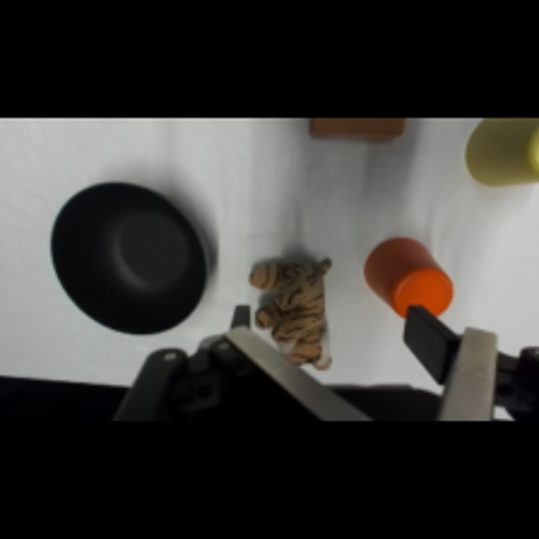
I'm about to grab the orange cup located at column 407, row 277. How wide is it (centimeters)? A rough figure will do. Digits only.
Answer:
6
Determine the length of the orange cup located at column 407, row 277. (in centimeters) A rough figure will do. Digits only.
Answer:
9
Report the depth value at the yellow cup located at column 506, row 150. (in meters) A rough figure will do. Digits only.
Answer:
0.26
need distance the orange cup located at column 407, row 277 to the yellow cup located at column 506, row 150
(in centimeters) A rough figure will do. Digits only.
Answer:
14
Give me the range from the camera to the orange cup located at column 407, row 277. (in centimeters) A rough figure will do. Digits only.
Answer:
27
